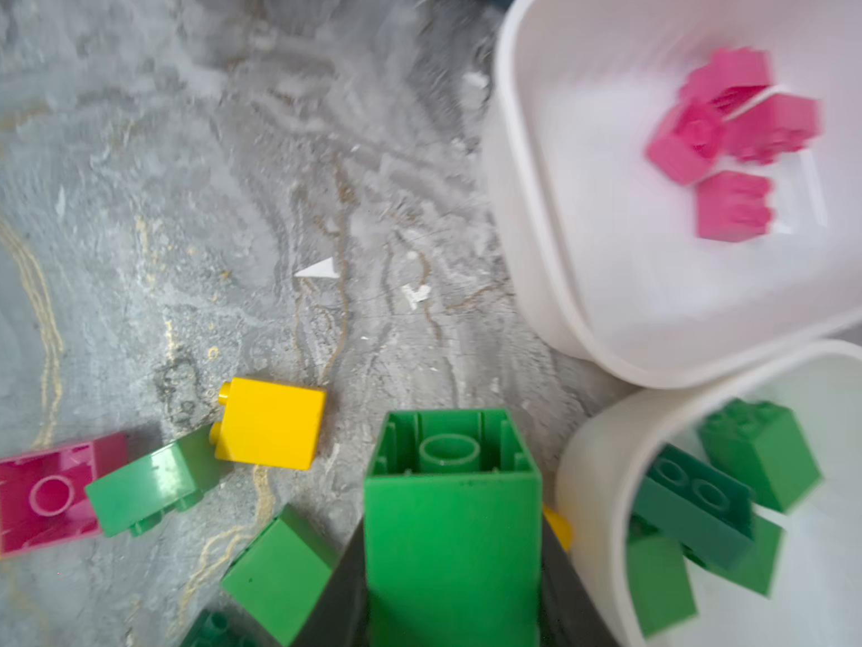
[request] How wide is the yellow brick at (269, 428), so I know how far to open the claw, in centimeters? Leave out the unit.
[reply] 3.9
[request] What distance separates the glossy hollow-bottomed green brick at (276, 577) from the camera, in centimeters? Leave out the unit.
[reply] 15.5
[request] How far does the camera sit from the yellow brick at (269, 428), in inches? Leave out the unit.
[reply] 6.3
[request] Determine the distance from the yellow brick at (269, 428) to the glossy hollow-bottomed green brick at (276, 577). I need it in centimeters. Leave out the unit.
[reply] 5.8
